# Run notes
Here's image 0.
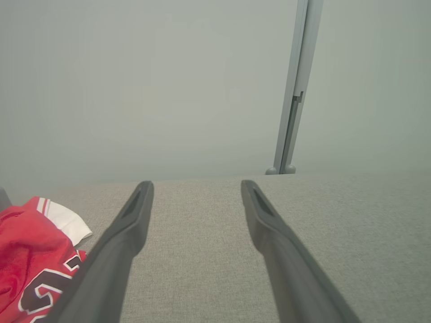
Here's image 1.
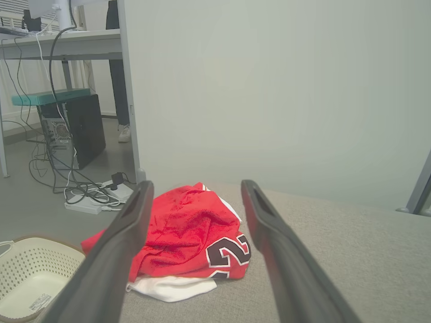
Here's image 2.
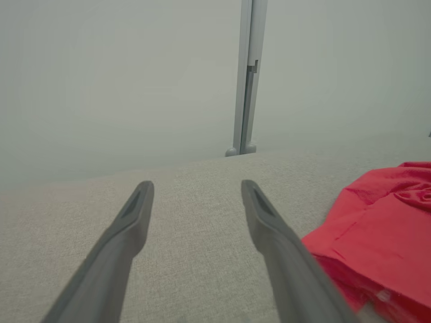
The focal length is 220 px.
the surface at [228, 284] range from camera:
19.0 centimetres
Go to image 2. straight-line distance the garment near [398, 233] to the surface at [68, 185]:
44.2 centimetres
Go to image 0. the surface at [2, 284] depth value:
19.8 centimetres
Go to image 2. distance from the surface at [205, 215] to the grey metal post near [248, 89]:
51.9 centimetres
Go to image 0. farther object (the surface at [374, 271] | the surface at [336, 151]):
the surface at [336, 151]
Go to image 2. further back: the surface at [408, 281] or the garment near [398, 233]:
the garment near [398, 233]
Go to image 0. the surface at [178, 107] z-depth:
67.9 centimetres
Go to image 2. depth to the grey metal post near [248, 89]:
68.6 centimetres
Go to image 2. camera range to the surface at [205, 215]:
26.8 centimetres
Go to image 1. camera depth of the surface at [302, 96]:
69.5 centimetres
